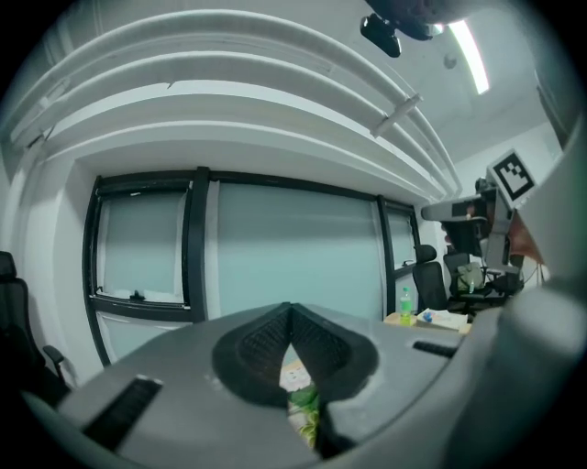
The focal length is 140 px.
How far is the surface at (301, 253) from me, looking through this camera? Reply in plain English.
The surface at (301, 253) sits 0.996 meters from the camera.

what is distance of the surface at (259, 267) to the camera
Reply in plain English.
The distance between the lens and the surface at (259, 267) is 0.869 meters.

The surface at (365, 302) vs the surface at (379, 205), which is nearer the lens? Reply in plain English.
Of the surface at (365, 302) and the surface at (379, 205), the one in front from the camera's view is the surface at (365, 302).

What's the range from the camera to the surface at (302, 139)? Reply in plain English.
From the lens, the surface at (302, 139) is about 0.755 meters away.

